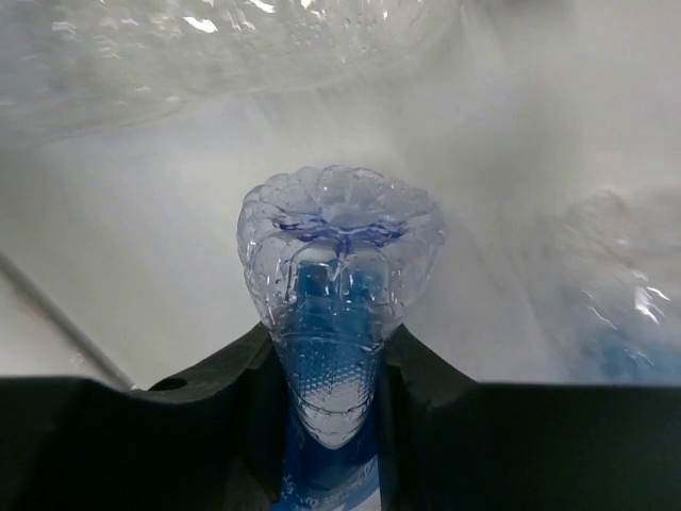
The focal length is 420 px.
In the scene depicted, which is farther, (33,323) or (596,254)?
(33,323)

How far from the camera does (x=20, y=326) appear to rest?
25.1 cm

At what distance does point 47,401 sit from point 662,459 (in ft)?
0.154

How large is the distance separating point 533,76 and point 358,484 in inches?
5.79

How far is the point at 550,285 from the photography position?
0.617 ft

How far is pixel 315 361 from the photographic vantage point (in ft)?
0.335

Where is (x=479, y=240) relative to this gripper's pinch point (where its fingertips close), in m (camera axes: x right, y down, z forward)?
(0.063, -0.025, 0.034)

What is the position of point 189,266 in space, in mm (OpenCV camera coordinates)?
(-82, 7, 214)

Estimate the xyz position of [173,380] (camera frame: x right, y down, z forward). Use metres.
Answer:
(-0.032, 0.023, 0.076)

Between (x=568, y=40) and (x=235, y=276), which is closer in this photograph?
(x=568, y=40)

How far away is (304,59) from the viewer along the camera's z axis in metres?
0.160

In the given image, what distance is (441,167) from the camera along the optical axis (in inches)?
6.74

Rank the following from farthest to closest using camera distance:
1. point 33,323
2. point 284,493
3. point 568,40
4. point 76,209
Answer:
point 33,323, point 76,209, point 568,40, point 284,493

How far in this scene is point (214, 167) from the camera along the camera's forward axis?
0.186 m

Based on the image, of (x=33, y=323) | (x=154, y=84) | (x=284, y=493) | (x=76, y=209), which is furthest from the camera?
(x=33, y=323)

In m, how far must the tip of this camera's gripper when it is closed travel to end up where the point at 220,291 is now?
0.093

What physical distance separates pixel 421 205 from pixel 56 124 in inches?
6.66

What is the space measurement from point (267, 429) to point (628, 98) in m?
0.163

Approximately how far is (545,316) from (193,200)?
175mm

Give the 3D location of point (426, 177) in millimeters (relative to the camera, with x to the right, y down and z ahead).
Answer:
(32, -31, 174)

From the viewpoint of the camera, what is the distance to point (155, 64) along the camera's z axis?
169 mm

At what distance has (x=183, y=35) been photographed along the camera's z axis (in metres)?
0.162

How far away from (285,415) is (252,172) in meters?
0.113

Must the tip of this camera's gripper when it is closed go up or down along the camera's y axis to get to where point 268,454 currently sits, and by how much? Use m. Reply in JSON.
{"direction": "down", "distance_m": 0.023}

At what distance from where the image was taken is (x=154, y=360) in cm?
25.0

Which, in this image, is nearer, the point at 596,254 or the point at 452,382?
the point at 452,382

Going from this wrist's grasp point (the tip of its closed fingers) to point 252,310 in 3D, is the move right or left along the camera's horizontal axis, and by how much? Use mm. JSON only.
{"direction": "left", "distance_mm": 46}
